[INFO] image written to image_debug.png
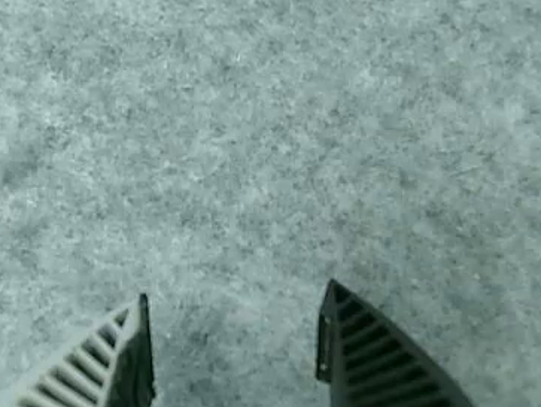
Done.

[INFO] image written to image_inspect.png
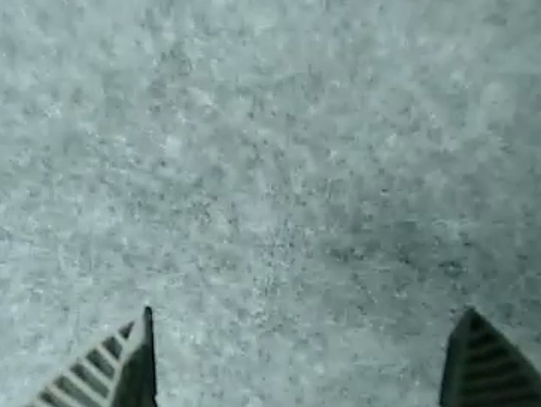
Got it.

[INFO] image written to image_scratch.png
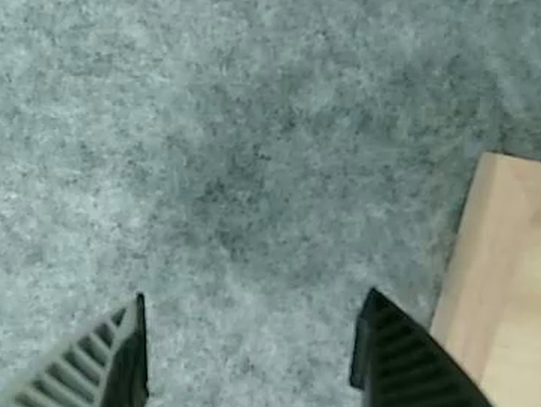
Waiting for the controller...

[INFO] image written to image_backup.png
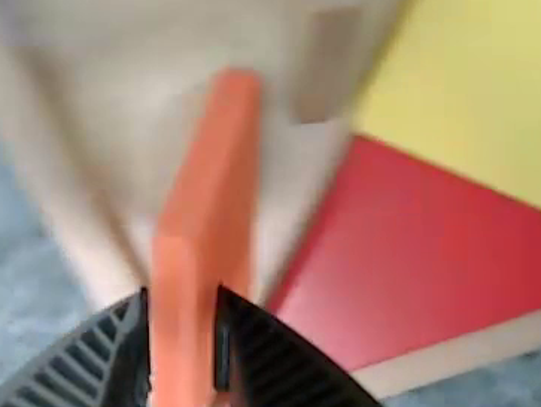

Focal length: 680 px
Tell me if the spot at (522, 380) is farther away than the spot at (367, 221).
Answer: Yes.
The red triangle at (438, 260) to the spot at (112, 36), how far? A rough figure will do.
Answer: Approximately 79 mm.
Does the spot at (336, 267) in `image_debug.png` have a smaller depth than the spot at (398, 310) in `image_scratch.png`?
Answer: No.
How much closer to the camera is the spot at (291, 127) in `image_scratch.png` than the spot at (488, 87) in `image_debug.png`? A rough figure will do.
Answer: 62 mm.
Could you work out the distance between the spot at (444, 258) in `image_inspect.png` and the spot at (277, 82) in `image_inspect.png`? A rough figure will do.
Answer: Approximately 63 mm.
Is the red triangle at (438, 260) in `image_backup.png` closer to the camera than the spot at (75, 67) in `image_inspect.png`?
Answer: Yes.
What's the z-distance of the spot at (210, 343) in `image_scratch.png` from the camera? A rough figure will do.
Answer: Approximately 140 mm.
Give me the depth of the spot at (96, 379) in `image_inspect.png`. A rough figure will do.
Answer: Approximately 100 mm.
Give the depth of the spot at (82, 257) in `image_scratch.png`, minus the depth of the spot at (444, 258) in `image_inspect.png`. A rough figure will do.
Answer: -45 mm.
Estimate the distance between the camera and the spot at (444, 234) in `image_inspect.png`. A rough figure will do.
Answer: Approximately 177 mm.
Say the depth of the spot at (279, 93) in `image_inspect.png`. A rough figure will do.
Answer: Approximately 182 mm.
